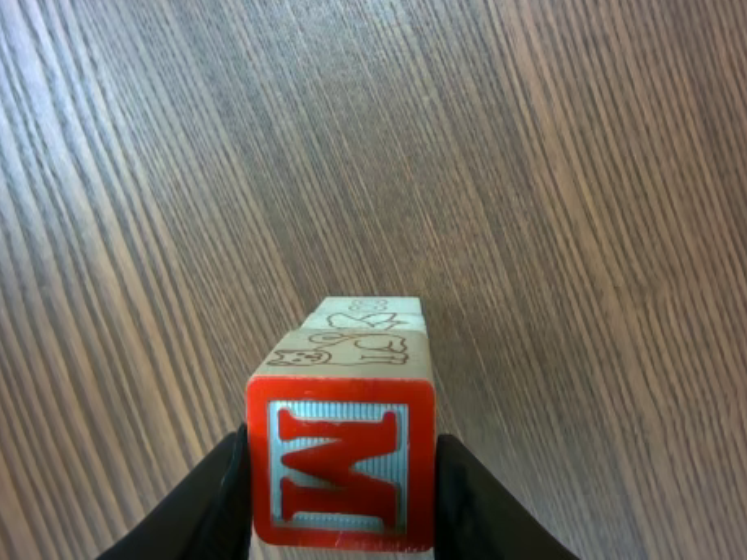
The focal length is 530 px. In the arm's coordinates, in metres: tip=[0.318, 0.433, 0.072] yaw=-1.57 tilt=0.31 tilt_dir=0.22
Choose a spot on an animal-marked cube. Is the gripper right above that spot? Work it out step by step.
Animal-marked cube: pixel (339, 388)
Spot straight below the gripper: (342, 459)
Gap right in the image ~ 0.000 m
Gap up in the image ~ 0.016 m
Image right, in the arm's axes = (cos(yaw), sin(yaw)) = (cos(-1.57), sin(-1.57)) = (0.001, -1.000)
Image up, in the arm's axes = (-sin(yaw), cos(yaw)) = (1.000, 0.001)
Move = gap right * image right + gap up * image up = 0.000 * (0.001, -1.000) + 0.016 * (1.000, 0.001) = (0.016, 0.000) m
Target = tip + move = (0.318, 0.433) + (0.016, 0.000) = (0.334, 0.433) m
Distance to move = sqrt(0.016**2 + 0.000**2) = 0.016 m
Lined up (within 0.02 m)? 0.016 < 0.02, so yes
